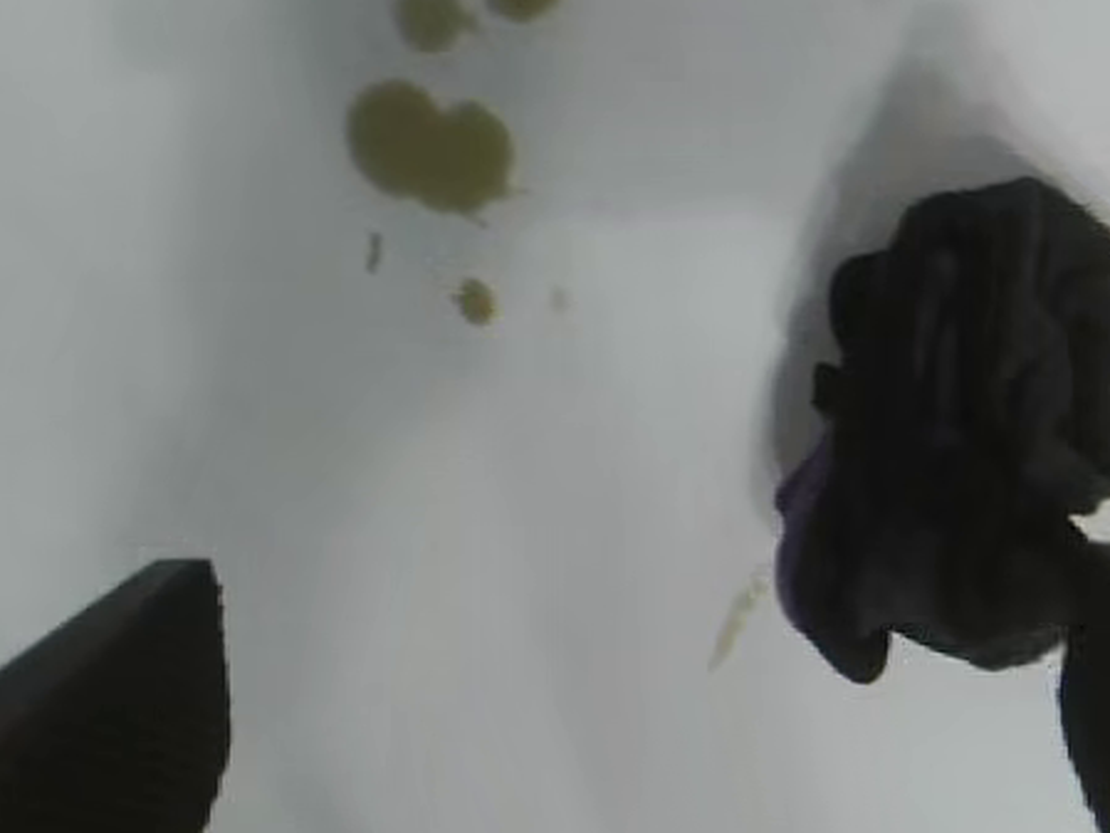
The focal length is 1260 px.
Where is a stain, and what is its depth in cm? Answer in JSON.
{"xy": [441, 156], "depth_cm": 28.7}
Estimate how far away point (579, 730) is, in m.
0.302
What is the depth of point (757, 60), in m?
0.263
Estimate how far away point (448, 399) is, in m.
0.297
